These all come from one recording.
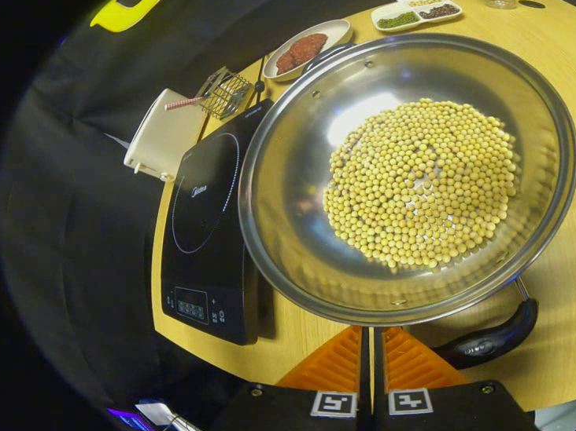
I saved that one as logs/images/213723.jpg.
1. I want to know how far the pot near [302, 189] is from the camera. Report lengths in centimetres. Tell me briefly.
Roughly 23.6 cm from the viewpoint.
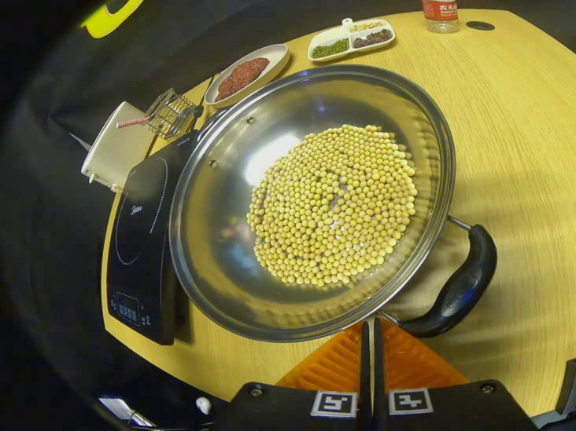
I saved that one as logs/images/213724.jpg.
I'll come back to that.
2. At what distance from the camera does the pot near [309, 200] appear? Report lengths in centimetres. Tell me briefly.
Maybe 22.8 cm.
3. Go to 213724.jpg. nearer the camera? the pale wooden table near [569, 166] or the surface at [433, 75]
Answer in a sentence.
The nearer one is the pale wooden table near [569, 166].
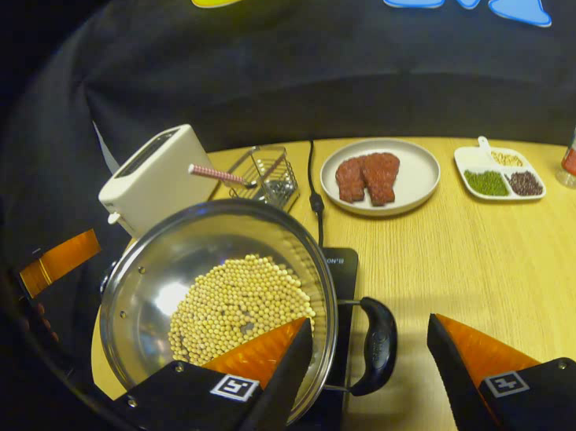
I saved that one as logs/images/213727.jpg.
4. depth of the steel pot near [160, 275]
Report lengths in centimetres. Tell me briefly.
31.8 cm.
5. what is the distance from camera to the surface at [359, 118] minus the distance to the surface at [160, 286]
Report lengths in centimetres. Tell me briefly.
Roughly 22.1 cm farther from the camera.
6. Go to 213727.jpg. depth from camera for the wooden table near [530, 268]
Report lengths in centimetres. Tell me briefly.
23.4 cm or so.
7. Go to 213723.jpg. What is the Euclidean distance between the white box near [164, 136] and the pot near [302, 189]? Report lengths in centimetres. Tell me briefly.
Close to 42.9 cm.
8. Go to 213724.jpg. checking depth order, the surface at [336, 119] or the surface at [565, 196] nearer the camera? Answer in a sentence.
The closer one is the surface at [565, 196].
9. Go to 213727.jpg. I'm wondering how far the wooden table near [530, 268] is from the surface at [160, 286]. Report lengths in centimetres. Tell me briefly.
About 54.4 cm apart.
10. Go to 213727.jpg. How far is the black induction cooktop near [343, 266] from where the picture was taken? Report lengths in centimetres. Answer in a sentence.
That's 31.5 cm.
